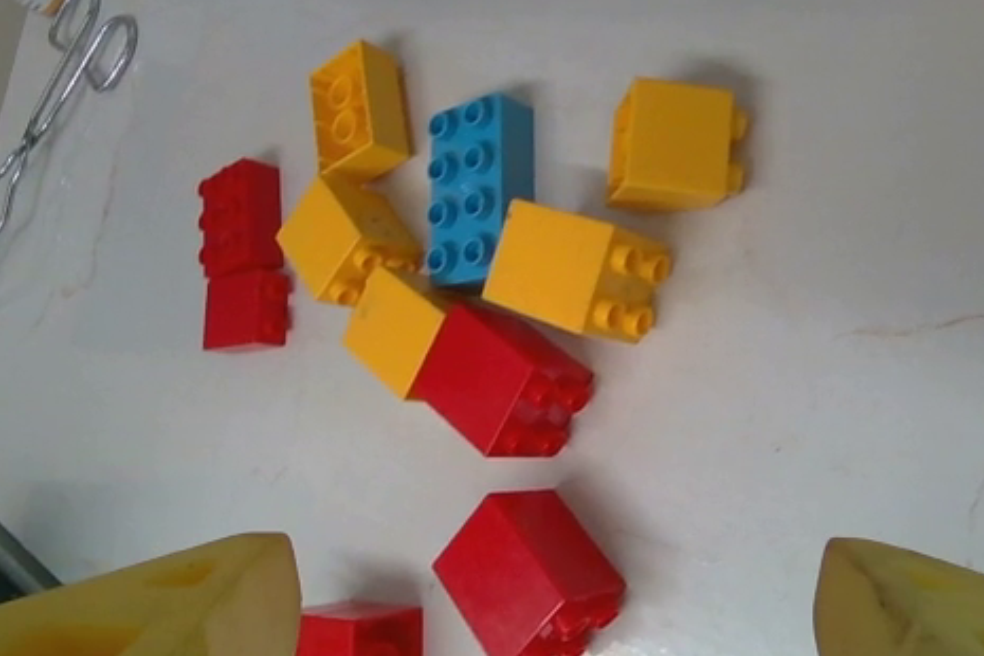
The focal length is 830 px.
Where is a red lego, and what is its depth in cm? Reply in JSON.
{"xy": [534, 587], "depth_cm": 22.2}
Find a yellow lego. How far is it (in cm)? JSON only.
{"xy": [566, 269], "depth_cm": 23.4}
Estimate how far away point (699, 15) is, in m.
0.260
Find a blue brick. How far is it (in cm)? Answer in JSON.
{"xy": [481, 168], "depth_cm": 27.3}
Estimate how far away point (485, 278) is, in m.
0.268
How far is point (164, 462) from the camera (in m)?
0.395
